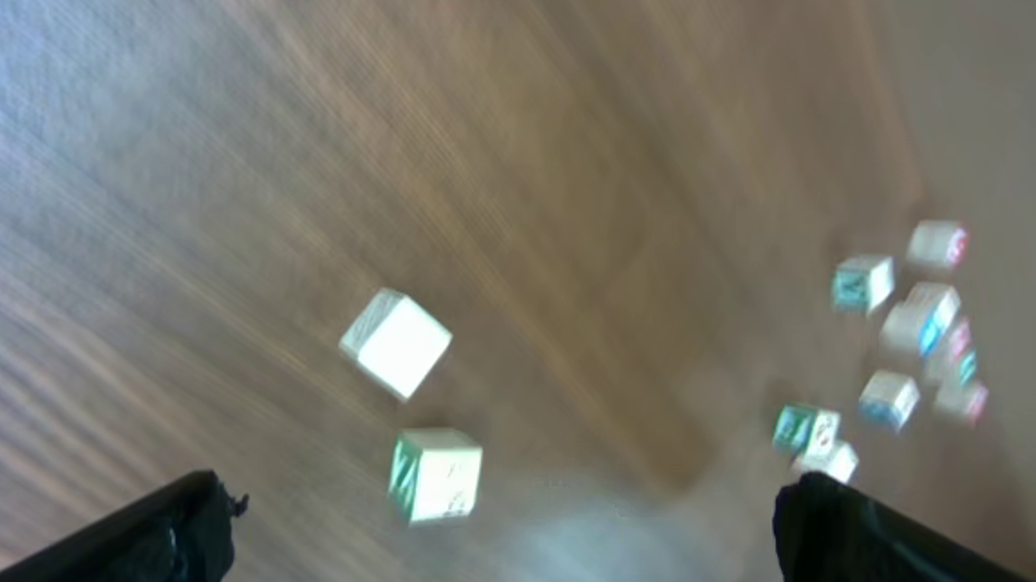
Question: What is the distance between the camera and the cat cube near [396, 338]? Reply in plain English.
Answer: Close to 237 millimetres.

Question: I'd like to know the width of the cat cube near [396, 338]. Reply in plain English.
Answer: I'd say 37 millimetres.

